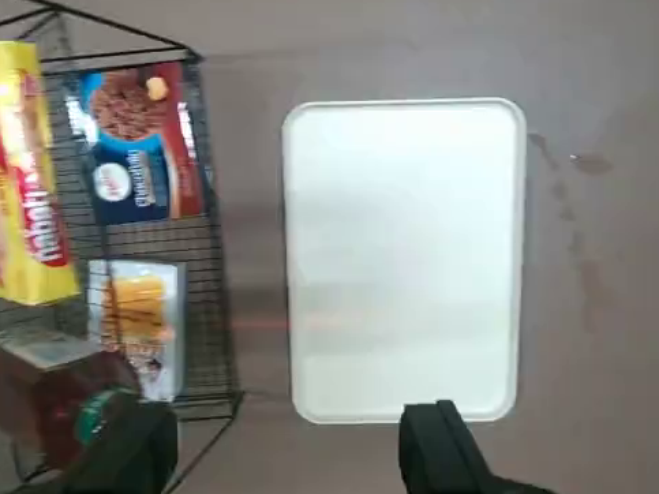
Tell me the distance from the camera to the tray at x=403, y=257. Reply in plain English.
In this image, the depth of the tray at x=403, y=257 is roughly 24.3 inches.
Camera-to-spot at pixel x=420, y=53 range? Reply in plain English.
Measured from the camera, the spot at pixel x=420, y=53 is 22.9 inches away.
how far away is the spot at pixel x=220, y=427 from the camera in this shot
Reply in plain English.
From the viewpoint of this photo, the spot at pixel x=220, y=427 is 25.7 inches away.
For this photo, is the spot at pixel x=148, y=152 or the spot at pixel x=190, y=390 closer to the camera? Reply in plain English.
In this photo, of the spot at pixel x=148, y=152 and the spot at pixel x=190, y=390, the one closer to the camera is the spot at pixel x=148, y=152.
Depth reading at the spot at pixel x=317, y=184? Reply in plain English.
The spot at pixel x=317, y=184 appears at a camera distance of 23.8 inches.
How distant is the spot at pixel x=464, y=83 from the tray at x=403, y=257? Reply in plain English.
A string stretched from the tray at x=403, y=257 to the spot at pixel x=464, y=83 would measure 8.1 inches.
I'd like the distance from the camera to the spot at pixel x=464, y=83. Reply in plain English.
Seen from the camera, the spot at pixel x=464, y=83 lies at a depth of 23.1 inches.
